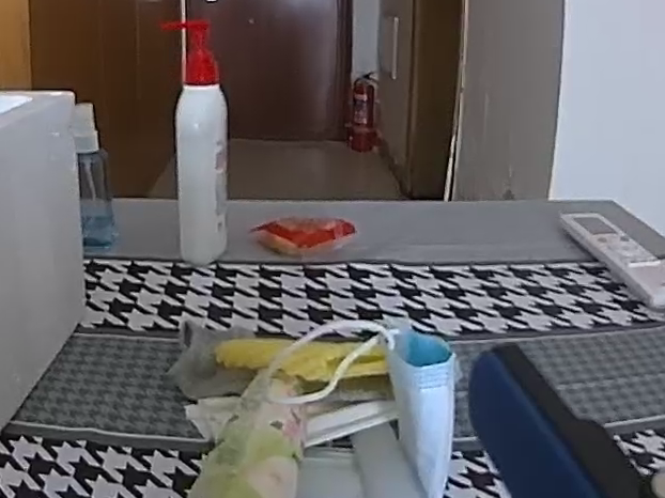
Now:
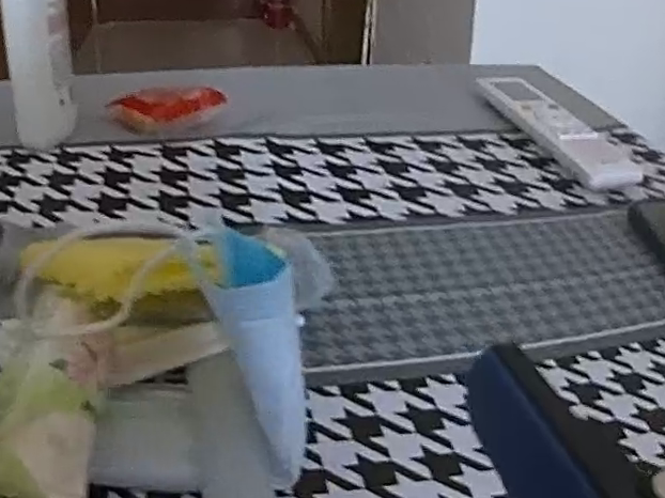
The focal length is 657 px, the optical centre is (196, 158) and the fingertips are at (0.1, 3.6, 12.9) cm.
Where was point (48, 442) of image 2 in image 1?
[271, 478]
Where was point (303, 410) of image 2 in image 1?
[447, 461]
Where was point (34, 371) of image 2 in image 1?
[258, 428]
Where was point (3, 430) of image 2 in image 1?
[239, 468]
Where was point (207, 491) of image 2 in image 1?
out of view
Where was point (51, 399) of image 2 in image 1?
[272, 448]
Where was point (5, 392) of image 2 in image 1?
[235, 444]
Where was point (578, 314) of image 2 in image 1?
[638, 403]
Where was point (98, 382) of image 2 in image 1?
[300, 440]
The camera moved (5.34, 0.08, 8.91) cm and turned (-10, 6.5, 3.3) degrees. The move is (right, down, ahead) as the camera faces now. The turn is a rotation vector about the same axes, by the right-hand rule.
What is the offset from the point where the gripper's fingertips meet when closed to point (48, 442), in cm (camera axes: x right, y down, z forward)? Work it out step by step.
In image 1: (271, 478)
Lens distortion: too large to triangulate
Estimated depth ≈ 18.2 cm
Right of the camera ≈ -4.5 cm
Down from the camera ≈ 8.6 cm
From the fingertips = (right, down, depth) - fingertips = (-4.5, 8.6, 18.2) - (0.1, 3.6, 12.9) = (-4.6, 5.0, 5.3) cm
Would closing now pinch that exact spot? no
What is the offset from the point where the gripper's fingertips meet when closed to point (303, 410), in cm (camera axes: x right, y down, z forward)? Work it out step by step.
In image 1: (447, 461)
Lens distortion: too large to triangulate
Estimated depth ≈ 19.1 cm
Right of the camera ≈ 3.3 cm
Down from the camera ≈ 7.8 cm
From the fingertips = (right, down, depth) - fingertips = (3.3, 7.8, 19.1) - (0.1, 3.6, 12.9) = (3.2, 4.2, 6.2) cm
Would closing now pinch that exact spot? no
